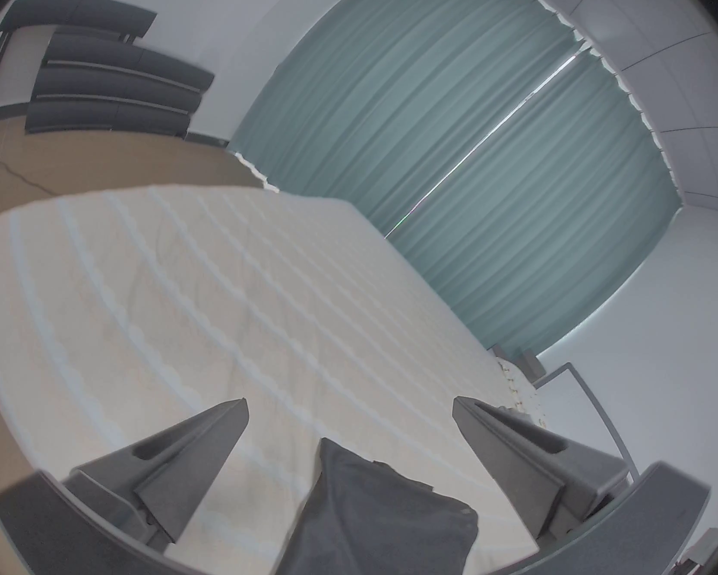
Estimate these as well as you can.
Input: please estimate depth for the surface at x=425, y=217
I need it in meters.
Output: 1.56 metres
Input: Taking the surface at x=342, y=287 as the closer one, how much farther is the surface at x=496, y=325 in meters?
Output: 1.16 metres
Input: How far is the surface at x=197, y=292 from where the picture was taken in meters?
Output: 0.25 metres
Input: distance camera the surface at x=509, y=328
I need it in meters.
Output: 1.68 metres
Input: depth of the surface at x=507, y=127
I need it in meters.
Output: 1.18 metres
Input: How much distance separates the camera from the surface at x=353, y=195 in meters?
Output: 1.63 metres
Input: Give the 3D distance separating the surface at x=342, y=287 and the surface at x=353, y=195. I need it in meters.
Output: 1.30 metres
